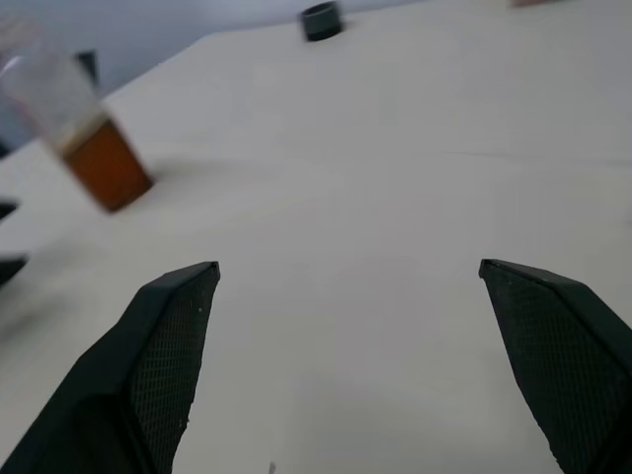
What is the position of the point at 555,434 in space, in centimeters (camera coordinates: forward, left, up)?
(7.2, -4.5, -3.6)

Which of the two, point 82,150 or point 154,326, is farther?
point 82,150

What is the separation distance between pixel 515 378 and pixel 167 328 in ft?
0.245

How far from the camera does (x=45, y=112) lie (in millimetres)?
291

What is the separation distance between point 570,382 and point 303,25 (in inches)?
23.52

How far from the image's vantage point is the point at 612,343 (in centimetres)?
6.1

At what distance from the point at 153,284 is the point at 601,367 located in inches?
3.12

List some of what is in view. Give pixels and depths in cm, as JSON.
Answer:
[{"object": "bottle", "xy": [85, 139], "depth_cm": 31.6}]

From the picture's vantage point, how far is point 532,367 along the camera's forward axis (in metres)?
0.079

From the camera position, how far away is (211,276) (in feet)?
0.319

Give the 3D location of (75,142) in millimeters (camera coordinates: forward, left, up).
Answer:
(312, 188, 77)

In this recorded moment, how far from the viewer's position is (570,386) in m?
0.068

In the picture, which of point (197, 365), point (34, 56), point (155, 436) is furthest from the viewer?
point (34, 56)

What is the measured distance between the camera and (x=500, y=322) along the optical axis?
0.311ft

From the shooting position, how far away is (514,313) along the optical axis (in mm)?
87

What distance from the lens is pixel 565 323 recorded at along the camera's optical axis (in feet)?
0.227

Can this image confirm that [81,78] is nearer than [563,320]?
No

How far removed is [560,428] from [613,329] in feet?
0.069
